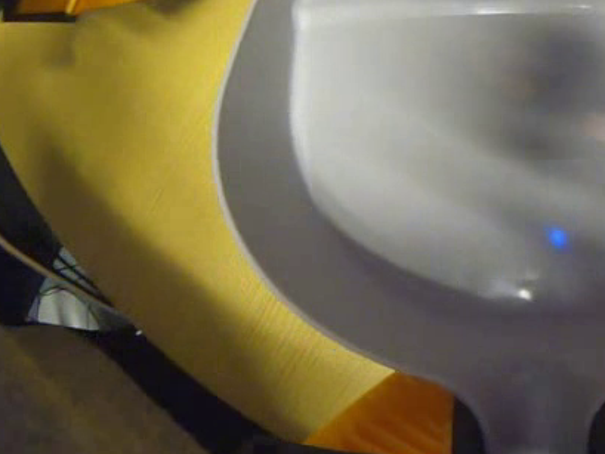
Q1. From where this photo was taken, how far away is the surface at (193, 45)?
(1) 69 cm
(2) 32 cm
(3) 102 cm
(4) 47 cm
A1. 2

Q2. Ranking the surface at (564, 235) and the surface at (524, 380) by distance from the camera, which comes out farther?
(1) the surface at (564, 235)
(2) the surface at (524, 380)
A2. 1

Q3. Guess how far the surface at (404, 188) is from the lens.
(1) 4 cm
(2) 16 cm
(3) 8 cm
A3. 2

